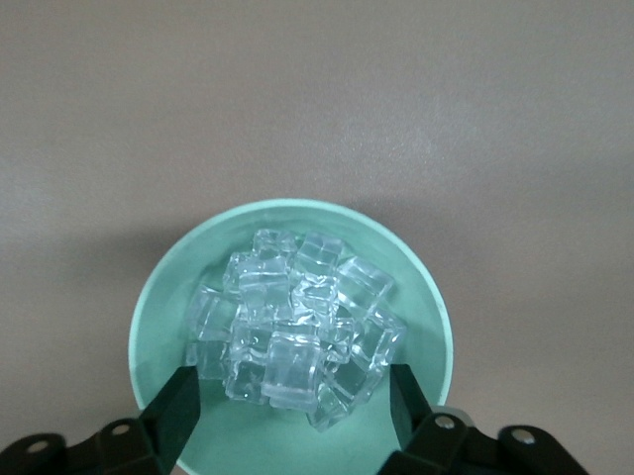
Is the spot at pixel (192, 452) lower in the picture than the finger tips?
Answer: yes
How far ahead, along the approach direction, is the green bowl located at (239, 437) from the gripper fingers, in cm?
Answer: 1.7 cm
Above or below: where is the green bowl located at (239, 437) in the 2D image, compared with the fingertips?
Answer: below
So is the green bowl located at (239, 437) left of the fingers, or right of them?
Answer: left
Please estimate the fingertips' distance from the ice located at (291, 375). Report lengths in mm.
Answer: 21 mm
